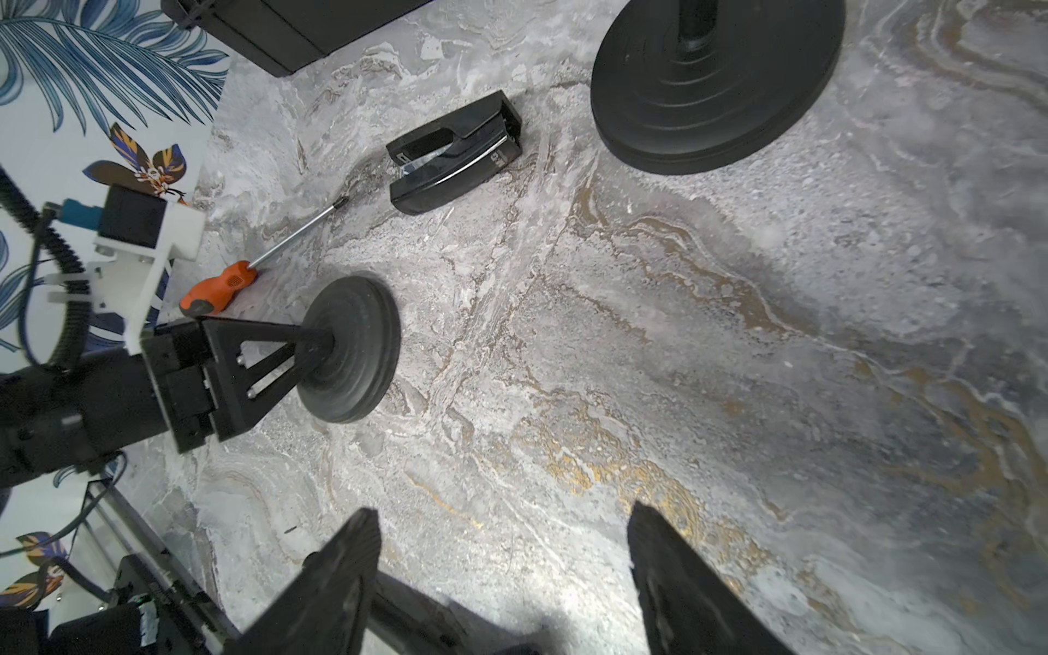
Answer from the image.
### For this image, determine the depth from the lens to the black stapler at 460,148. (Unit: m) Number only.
0.243

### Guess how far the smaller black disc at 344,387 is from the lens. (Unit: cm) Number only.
27.1

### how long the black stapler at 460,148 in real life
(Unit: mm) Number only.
102

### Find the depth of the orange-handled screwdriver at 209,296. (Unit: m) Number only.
0.402

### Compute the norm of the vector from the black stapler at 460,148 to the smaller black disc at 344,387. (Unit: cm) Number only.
17.9

